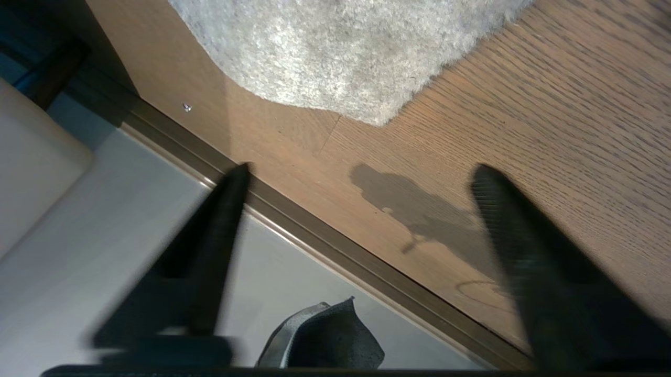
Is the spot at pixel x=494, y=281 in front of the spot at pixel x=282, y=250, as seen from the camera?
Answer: yes
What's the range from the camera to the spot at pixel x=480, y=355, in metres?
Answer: about 0.725m
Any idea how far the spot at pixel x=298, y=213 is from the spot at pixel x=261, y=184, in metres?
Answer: about 0.098m
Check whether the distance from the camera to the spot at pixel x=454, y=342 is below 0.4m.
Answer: no
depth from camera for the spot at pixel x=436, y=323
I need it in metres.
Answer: about 0.711m
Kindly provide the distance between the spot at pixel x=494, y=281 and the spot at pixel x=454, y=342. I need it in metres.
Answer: about 0.306m
